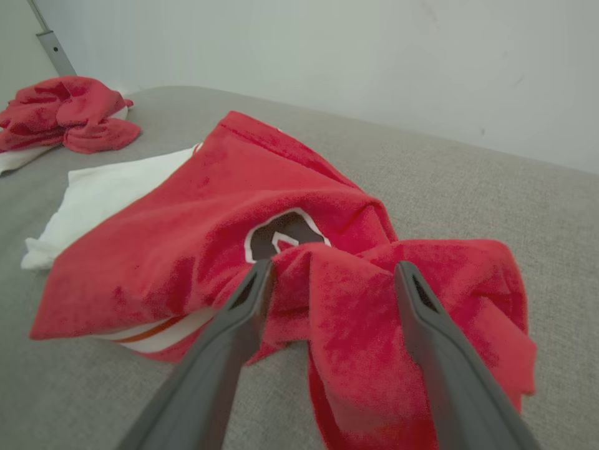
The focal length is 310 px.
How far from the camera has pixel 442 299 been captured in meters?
0.096

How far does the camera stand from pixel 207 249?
4.75 inches

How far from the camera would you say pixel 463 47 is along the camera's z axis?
454 millimetres

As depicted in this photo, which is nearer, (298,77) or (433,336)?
(433,336)

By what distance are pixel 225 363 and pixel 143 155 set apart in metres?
0.302

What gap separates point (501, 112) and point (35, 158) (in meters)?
0.651

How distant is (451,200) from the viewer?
226mm

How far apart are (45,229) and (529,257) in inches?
13.50

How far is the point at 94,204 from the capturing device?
26.1 centimetres

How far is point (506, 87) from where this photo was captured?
0.452 meters

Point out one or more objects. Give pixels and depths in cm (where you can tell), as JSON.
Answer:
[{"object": "emblem", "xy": [281, 236], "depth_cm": 13.4}, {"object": "garment", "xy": [221, 212]}]

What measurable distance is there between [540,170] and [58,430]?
0.390 m

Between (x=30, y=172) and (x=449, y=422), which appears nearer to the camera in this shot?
(x=449, y=422)

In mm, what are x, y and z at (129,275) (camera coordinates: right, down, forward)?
(-69, 21, 133)

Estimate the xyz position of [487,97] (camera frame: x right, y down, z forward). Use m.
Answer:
(0.316, -0.216, 0.478)

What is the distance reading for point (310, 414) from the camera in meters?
0.136

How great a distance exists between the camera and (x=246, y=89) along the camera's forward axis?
2.544 ft

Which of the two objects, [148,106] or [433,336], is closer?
[433,336]
